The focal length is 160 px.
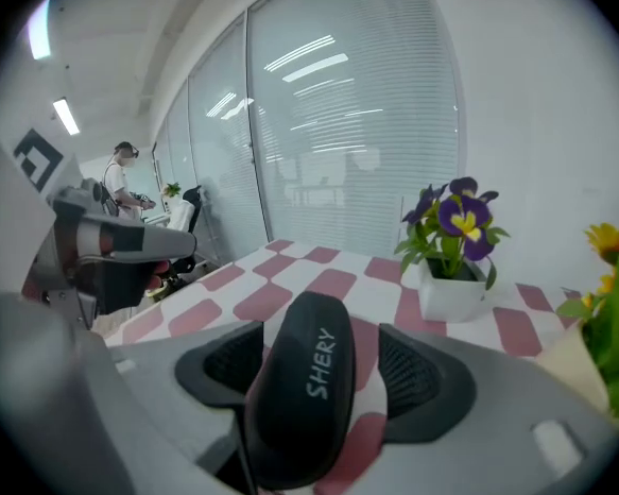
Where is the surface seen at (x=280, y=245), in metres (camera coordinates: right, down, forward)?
(-0.075, -0.004, 0.416)

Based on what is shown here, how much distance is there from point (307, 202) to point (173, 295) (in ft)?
2.399

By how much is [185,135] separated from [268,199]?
1.566 meters

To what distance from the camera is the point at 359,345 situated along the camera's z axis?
147mm

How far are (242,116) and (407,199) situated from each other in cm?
112.2

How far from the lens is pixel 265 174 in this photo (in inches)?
37.15

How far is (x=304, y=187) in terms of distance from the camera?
82.7cm

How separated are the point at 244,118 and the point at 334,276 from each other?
1.176 m

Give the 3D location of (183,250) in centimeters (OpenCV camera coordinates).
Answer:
(-12.0, 0.3, 13.2)

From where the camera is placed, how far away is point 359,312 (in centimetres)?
18.8

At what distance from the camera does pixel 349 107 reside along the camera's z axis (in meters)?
0.537

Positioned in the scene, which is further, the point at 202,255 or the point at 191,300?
the point at 202,255

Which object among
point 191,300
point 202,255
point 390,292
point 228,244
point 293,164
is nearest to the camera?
point 390,292

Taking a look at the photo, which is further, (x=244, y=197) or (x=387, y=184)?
(x=244, y=197)

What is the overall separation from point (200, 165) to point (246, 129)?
0.867 m

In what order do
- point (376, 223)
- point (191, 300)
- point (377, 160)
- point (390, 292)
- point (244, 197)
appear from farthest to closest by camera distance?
point (244, 197), point (376, 223), point (377, 160), point (191, 300), point (390, 292)

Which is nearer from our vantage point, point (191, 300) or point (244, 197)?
point (191, 300)

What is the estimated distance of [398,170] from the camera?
1.779 feet

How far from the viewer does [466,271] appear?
0.131 meters

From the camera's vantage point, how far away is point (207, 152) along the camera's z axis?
4.019ft

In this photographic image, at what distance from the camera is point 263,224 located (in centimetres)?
112.9

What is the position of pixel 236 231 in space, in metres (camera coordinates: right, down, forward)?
(-0.665, -0.148, 1.392)

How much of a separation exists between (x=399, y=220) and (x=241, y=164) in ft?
3.521
